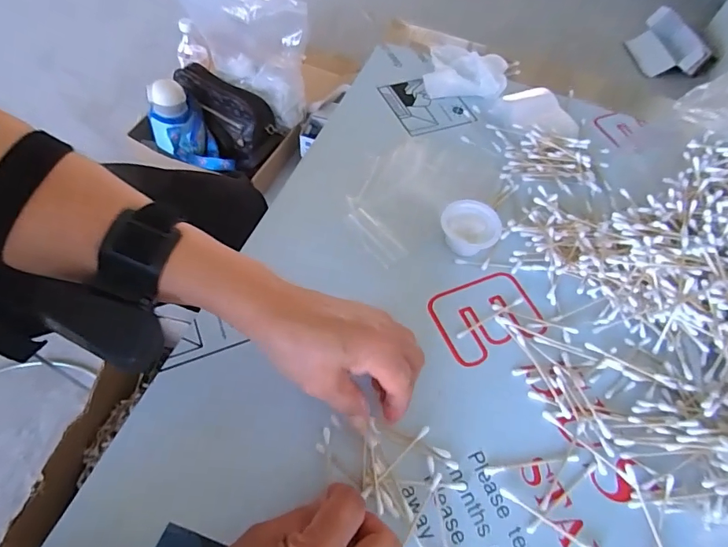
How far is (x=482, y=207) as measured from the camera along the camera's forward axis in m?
0.417

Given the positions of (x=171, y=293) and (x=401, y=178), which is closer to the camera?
(x=171, y=293)

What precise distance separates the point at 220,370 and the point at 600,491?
0.296 meters

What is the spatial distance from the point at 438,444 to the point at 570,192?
11.82 inches

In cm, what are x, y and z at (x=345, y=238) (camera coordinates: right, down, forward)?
(-1.7, -3.3, 42.0)

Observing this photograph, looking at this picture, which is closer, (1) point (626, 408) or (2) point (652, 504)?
(2) point (652, 504)

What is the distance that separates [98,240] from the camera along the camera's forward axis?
25.5cm

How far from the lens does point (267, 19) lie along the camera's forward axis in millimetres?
857

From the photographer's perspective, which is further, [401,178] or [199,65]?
[199,65]

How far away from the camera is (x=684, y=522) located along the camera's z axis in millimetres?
309

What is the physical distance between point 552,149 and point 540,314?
0.203 m

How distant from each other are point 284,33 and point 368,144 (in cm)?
52.8

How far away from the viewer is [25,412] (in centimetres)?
74.3

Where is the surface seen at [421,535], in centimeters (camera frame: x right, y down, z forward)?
(3.9, 17.5, 29.7)

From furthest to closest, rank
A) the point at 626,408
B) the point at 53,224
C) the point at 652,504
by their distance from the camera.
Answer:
the point at 626,408 → the point at 652,504 → the point at 53,224

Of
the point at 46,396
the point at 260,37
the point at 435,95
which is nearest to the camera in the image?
the point at 435,95

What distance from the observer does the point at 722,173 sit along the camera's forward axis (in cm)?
40.3

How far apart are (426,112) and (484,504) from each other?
41.3 cm

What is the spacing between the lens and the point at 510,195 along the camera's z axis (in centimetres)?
46.1

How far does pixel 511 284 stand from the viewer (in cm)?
40.6

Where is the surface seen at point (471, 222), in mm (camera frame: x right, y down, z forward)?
(99, -47, 411)

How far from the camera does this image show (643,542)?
30.3cm

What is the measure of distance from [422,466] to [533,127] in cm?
38.7
